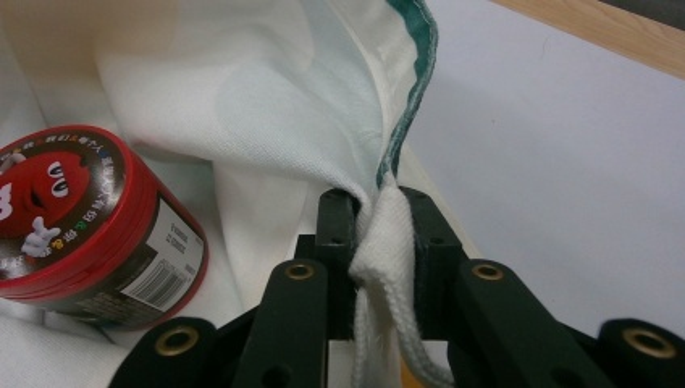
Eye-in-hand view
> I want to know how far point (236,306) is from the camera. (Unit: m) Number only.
0.167
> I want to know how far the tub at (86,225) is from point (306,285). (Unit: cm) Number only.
8.6
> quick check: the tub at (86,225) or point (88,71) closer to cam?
tub at (86,225)
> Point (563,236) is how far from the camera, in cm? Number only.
18.1
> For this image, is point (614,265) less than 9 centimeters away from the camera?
no
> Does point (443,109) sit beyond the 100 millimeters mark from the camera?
yes
